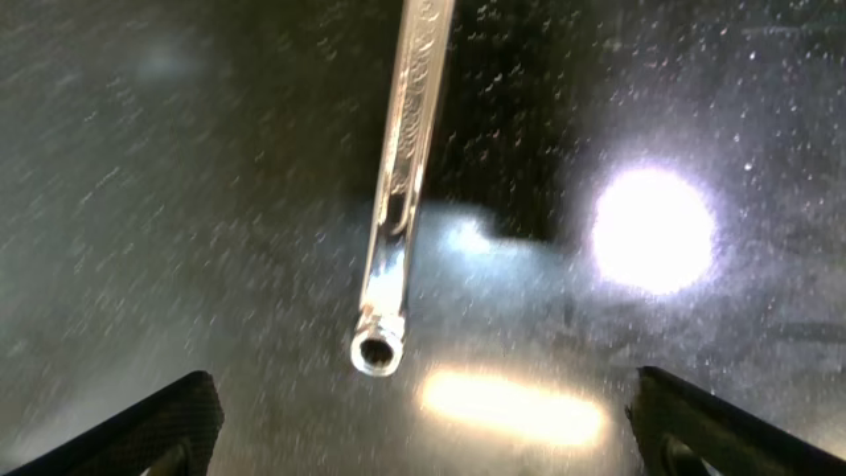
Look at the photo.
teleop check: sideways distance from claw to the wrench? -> 6 mm left
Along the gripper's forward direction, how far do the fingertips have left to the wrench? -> 46 mm
